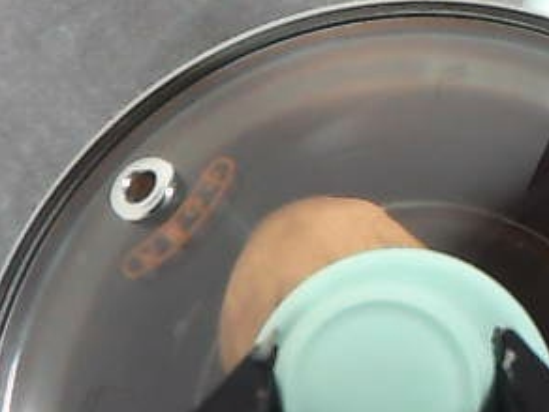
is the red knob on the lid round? The knob is round, but it's pale mint green rather than red.
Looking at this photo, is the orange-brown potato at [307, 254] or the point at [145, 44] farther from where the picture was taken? The point at [145, 44].
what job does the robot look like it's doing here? Handling the lid of a pot
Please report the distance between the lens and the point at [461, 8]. 16.3 centimeters.
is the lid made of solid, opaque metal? No, it's see-through with a metal rim.
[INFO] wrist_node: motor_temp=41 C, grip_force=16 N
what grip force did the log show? The log shows a grip force of 16 N.
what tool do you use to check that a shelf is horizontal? A spirit level
